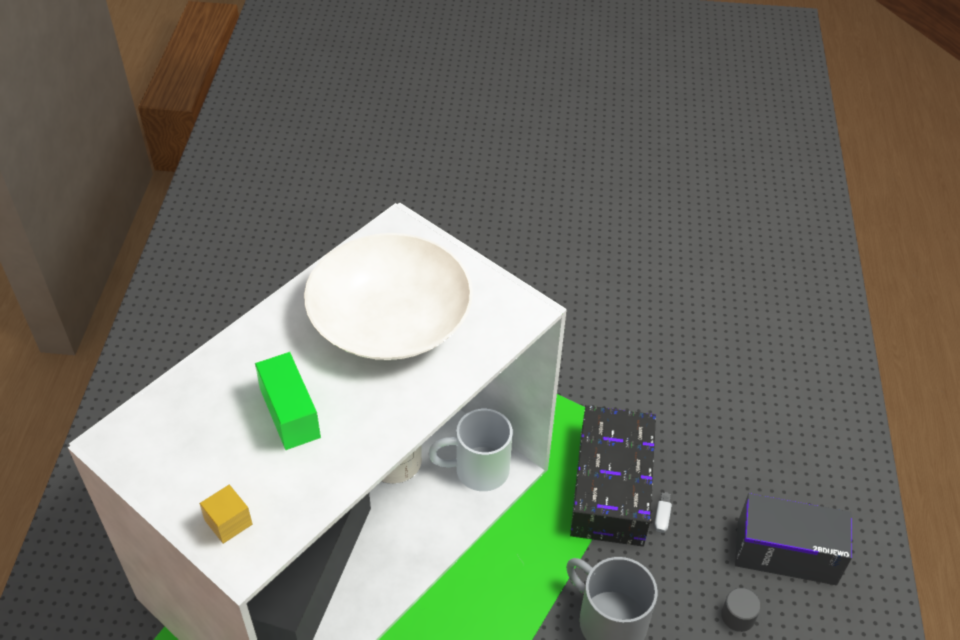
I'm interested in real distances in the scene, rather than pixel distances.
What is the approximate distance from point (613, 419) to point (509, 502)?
0.18 metres

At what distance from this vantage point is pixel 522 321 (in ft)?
4.10

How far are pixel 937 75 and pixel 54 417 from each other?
2.78m

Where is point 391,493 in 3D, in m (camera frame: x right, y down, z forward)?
(-0.116, 0.228, 1.474)

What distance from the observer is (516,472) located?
149.8 centimetres

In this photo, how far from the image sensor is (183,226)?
1804 millimetres

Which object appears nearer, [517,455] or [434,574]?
[434,574]

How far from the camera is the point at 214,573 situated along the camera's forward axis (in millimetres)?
1042

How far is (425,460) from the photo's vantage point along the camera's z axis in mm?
1508

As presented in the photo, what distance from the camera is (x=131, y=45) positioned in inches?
139.92

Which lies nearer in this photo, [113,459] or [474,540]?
[113,459]

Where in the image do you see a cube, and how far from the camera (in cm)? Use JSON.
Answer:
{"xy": [226, 513], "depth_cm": 104.6}

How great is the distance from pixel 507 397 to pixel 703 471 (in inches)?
11.52

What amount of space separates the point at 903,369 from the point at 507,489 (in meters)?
1.62

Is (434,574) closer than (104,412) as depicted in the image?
Yes

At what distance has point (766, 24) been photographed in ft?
7.21

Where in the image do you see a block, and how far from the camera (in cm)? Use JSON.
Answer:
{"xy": [288, 400], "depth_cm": 111.5}

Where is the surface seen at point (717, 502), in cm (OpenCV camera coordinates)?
(31.4, 24.1, 148.6)

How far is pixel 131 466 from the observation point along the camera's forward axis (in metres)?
1.12
